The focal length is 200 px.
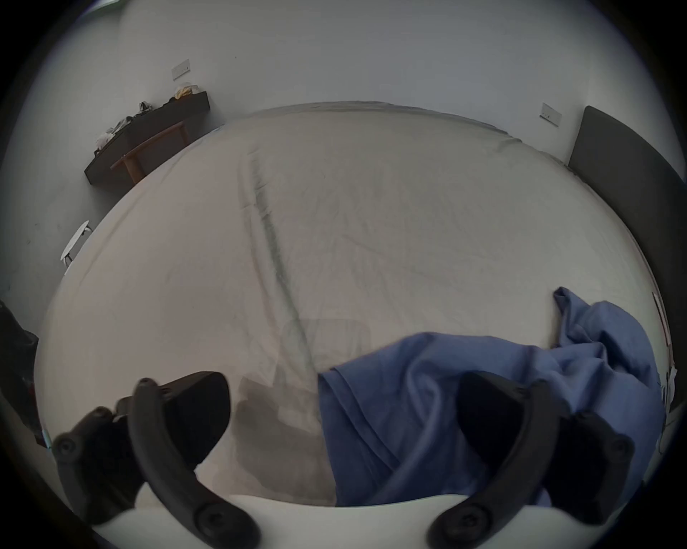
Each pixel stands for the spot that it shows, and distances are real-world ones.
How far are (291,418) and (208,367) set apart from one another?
0.06 meters

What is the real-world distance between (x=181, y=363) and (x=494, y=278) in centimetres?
23.6

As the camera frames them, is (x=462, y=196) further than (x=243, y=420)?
Yes

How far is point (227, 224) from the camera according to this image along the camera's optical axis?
7.03 inches

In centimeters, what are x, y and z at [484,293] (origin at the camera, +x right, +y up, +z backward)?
(10.3, -1.4, -12.5)

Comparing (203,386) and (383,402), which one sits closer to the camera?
(203,386)

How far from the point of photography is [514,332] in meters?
0.10

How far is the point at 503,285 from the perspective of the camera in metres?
0.13

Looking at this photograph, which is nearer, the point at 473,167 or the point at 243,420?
the point at 243,420

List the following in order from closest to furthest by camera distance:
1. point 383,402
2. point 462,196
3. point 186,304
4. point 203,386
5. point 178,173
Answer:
point 203,386, point 383,402, point 186,304, point 462,196, point 178,173

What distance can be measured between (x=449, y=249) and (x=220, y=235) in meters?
0.20

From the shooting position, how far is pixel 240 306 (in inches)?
4.89

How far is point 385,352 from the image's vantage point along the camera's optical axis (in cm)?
9.9

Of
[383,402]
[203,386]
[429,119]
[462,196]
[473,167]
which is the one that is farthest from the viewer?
[429,119]

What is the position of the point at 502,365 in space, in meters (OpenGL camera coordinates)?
(0.088, -0.050, -0.082)

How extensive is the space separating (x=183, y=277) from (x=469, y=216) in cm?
27.9

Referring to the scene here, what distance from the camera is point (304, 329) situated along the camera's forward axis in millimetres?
115

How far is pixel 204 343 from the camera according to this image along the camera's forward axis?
107 millimetres

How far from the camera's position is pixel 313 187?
0.21 metres

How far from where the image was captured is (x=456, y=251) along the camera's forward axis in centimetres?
15.0

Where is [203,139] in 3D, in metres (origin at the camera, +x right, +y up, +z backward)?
(-0.529, 0.513, -0.531)

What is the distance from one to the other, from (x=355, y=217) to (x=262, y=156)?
243 mm

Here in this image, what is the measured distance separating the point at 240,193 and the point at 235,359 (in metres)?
0.20
